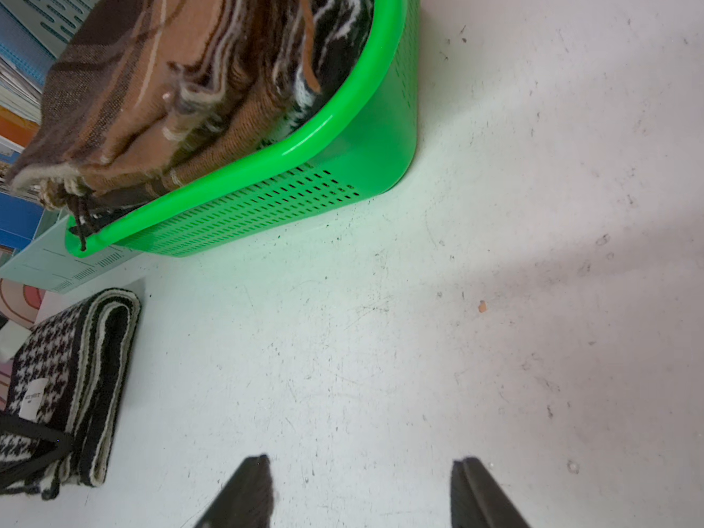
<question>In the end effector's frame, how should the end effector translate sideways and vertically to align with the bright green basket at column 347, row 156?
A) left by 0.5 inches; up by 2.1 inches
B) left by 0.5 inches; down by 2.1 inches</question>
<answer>A</answer>
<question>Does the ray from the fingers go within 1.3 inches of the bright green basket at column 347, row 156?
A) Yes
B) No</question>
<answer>B</answer>
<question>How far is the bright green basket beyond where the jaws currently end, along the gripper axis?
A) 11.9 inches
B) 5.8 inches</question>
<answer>B</answer>
